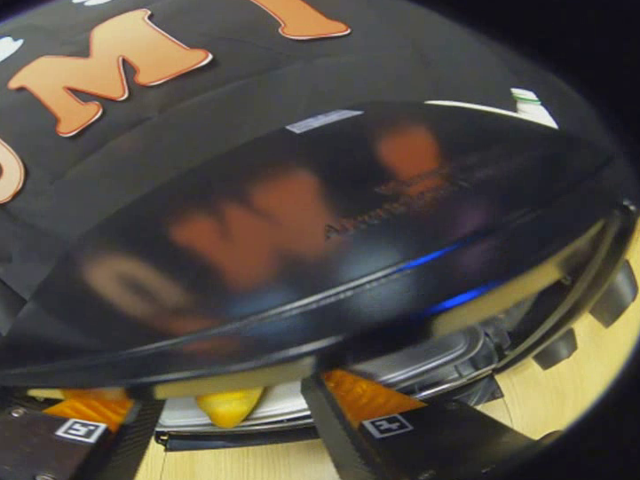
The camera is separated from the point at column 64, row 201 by 54.6 centimeters.
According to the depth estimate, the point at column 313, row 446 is 17.9 centimeters from the camera.
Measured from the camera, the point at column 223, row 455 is 18.3 centimeters away.
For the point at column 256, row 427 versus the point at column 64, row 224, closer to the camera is the point at column 256, row 427.
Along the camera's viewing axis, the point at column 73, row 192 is 54.1 centimeters out.
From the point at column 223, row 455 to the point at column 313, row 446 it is 8.9 centimeters.
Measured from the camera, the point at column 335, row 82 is 54.0 centimeters away.
